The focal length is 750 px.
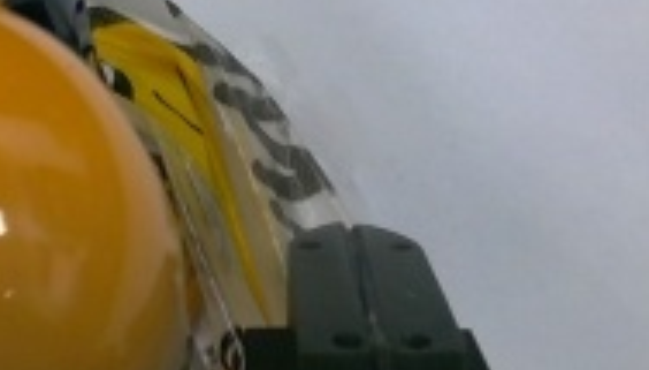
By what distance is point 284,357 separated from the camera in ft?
0.284

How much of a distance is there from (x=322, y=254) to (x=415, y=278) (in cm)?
1.5

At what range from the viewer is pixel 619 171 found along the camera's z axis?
0.203 meters

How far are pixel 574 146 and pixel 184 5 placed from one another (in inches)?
5.14

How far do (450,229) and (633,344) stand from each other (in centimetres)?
5.1

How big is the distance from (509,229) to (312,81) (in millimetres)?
74

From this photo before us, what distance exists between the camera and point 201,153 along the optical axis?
0.555 feet

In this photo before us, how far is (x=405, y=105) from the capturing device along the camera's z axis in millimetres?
220

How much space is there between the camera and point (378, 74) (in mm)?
228

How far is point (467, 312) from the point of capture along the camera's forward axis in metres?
0.183

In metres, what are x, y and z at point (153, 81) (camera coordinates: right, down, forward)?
(-0.041, -0.025, 0.179)

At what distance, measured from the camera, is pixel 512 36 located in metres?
0.232

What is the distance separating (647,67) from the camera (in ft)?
0.731

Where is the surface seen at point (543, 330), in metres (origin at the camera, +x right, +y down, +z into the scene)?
(0.052, 0.035, 0.180)

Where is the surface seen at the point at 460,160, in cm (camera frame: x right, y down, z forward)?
(3.7, -0.6, 20.8)

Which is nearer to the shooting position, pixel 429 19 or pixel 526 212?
pixel 526 212

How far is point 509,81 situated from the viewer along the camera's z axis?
0.223 meters

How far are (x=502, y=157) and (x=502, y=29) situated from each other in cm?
4.8

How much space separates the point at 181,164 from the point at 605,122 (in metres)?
0.119
